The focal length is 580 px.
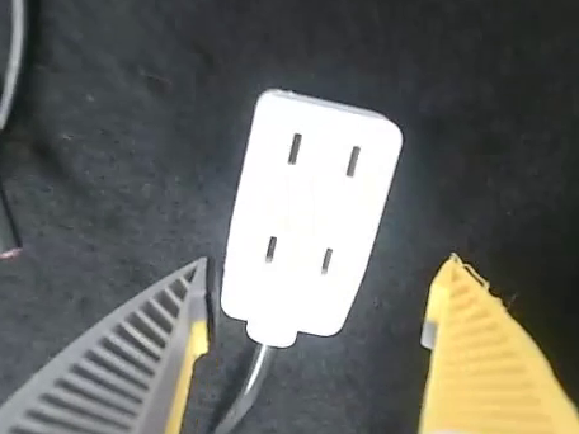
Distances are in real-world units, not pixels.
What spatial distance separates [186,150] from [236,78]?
22 millimetres

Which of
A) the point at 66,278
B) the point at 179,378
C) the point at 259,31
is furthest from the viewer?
the point at 66,278

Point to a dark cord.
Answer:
(238, 411)

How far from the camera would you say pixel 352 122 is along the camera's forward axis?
0.121m

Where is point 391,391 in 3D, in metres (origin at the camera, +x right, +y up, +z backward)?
(0.027, -0.047, -0.163)

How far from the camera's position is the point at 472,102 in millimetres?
133

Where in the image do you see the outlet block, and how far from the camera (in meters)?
(312, 196), 0.127 meters

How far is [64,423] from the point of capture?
0.082m

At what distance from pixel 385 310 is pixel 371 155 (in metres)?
0.048

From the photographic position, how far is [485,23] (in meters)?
0.127

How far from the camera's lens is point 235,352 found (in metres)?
0.159

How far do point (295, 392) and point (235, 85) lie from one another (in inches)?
3.39

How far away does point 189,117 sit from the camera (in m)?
0.135

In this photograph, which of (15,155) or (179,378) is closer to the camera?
(179,378)

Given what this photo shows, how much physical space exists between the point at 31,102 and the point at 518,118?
0.114m

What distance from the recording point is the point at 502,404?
9.0 cm

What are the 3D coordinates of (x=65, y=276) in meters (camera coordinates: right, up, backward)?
(-0.060, -0.016, -0.151)

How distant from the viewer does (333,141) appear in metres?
0.123

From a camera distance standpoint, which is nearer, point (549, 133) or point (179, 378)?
point (179, 378)
